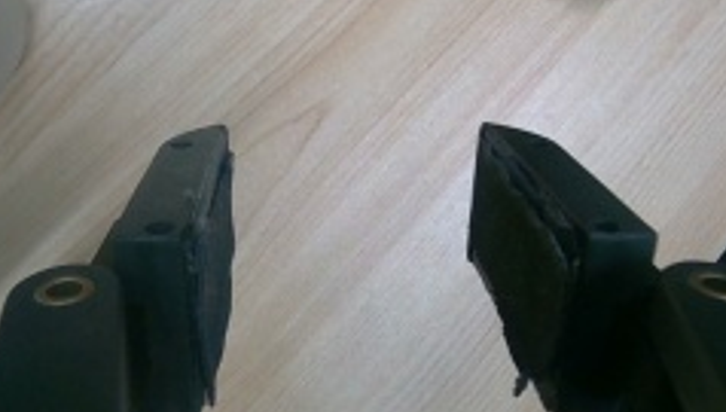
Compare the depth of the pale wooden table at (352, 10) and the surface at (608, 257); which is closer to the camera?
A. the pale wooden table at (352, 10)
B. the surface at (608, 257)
B
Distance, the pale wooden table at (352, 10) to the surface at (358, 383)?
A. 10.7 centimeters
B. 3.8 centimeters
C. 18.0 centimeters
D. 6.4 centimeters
A
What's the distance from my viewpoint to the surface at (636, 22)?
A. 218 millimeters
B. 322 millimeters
A
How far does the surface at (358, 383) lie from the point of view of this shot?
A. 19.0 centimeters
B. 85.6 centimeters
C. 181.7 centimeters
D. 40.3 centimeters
A
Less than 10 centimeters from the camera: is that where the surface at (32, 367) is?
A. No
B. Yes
B
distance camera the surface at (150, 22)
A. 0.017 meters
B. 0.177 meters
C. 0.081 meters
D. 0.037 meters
B
